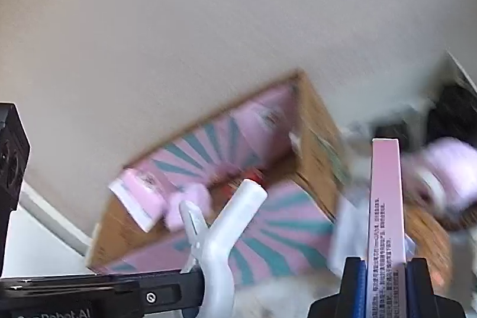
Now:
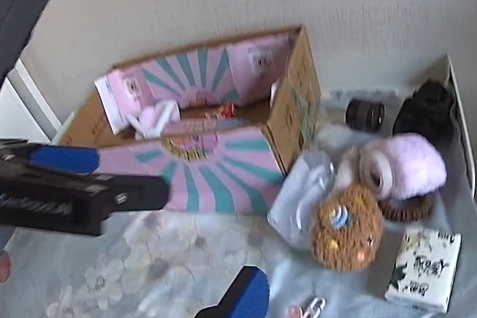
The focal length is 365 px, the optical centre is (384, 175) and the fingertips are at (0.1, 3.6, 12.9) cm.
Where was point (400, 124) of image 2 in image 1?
[430, 135]
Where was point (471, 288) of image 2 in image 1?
out of view
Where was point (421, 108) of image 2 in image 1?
[447, 114]
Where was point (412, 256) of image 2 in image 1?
out of view
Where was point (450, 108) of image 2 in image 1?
[471, 103]
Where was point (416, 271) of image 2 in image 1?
out of view
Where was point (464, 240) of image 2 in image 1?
out of view
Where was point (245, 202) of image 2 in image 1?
[301, 261]
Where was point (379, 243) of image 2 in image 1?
[451, 259]
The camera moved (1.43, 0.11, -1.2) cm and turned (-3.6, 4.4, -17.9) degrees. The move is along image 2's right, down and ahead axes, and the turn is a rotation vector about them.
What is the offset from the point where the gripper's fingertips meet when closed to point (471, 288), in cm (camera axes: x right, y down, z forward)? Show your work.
In image 1: out of view, so can't triangulate
Depth ≈ 25.9 cm
Right of the camera ≈ 6.5 cm
Down from the camera ≈ 8.5 cm
From the fingertips = (right, down, depth) - fingertips = (6.5, 8.5, 25.9) - (0.1, 3.6, 12.9) = (6.4, 4.9, 13.0) cm
Between the fingers? no
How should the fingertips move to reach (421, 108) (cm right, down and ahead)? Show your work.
In image 1: (447, 114)
Lens distortion: too large to triangulate
Depth ≈ 34.8 cm
Right of the camera = (x - centre x) · depth / focal length = (421 - 384) · 34.8 / 365 = 3.5 cm
Down from the camera = (y - centre y) · depth / focal length = (108 - 175) · 34.8 / 365 = -6.4 cm
From the fingertips = (right, down, depth) - fingertips = (3.5, -6.4, 34.8) - (0.1, 3.6, 12.9) = (3.4, -10.0, 21.9) cm
Between the fingers? no
